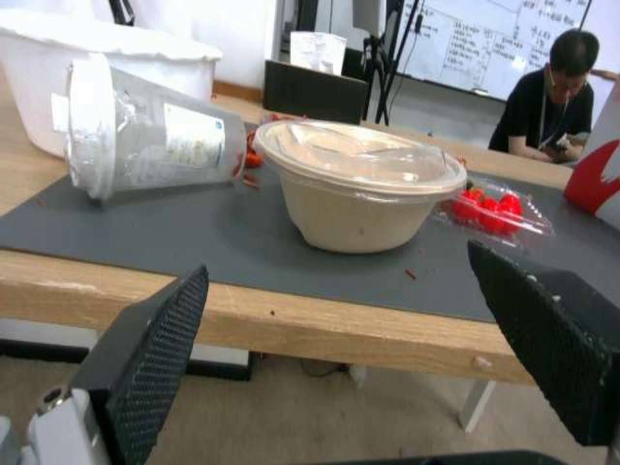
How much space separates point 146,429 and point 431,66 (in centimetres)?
289.7

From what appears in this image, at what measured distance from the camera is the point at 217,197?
1.067 ft

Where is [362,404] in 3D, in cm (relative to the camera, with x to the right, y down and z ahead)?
(19.8, 46.7, 115.9)

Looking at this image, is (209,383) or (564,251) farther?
(209,383)

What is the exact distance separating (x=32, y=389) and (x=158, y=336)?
1.30 m

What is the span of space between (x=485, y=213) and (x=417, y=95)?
8.968 ft

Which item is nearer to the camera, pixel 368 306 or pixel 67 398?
pixel 67 398

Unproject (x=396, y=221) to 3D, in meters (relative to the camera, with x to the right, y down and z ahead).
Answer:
(0.073, -0.009, 0.264)

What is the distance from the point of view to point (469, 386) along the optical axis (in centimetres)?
131.0

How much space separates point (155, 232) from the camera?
0.26m

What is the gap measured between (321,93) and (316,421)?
0.81m

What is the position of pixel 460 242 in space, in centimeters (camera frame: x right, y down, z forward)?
(16.7, 0.5, 34.4)

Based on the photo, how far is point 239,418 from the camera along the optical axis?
103.5 centimetres

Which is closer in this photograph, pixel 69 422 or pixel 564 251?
pixel 69 422

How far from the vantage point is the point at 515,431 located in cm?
118.5

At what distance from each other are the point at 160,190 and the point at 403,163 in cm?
24.8

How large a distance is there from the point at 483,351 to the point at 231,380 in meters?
1.04

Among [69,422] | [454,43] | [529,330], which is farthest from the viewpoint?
[454,43]

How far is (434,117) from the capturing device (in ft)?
9.54

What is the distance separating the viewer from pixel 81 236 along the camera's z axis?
0.24m

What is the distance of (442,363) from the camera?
229 millimetres

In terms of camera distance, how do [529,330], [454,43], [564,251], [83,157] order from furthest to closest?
[454,43] > [564,251] > [83,157] > [529,330]

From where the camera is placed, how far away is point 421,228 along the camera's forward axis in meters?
0.35
